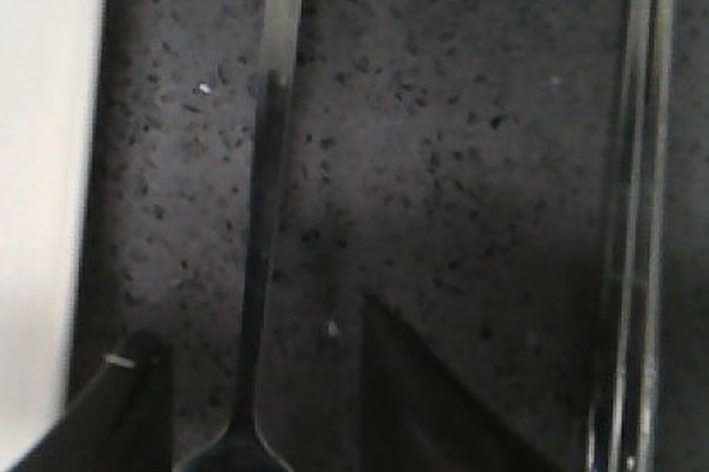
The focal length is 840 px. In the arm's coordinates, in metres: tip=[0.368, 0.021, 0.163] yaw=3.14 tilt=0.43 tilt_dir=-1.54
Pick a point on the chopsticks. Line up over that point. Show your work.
Chopsticks: at (643, 144)
Going straight down, the gripper lands at: (279, 340)
Offset right in the image ≈ 0.073 m
Offset up in the image ≈ 0.037 m
Image right, in the arm's axes = (cos(yaw), sin(yaw)) = (cos(3.14), sin(3.14)) = (-1.000, 0.002)
Image up, in the arm's axes = (-sin(yaw), cos(yaw)) = (-0.002, -1.000)
Move = offset right * image right + offset up * image up = 0.073 * (-1.000, 0.002) + 0.037 * (-0.002, -1.000) = (-0.073, -0.037) m
Target = tip + move = (0.368, 0.021) + (-0.073, -0.037) = (0.295, -0.016) m
Length of the move = sqrt((-0.073)^2 + (-0.037)^2) = 0.082 m
Lined up before moving (within 0.02 m)? 0.082 >= 0.02, so no
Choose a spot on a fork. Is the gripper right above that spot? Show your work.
Fork: at (268, 197)
Going straight down, the gripper lands at: (279, 340)
Offset right in the image ≈ -0.001 m
Offset up in the image ≈ 0.028 m
Image right, in the arm's axes = (cos(yaw), sin(yaw)) = (cos(3.14), sin(3.14)) = (-1.000, 0.002)
Image up, in the arm's axes = (-sin(yaw), cos(yaw)) = (-0.002, -1.000)
Move = offset right * image right + offset up * image up = -0.001 * (-1.000, 0.002) + 0.028 * (-0.002, -1.000) = (0.001, -0.028) m
Target = tip + move = (0.368, 0.021) + (0.001, -0.028) = (0.369, -0.007) m
Length of the move = sqrt(0.001^2 + (-0.028)^2) = 0.028 m
Lined up (within 0.02 m)? 0.028 >= 0.02, so no
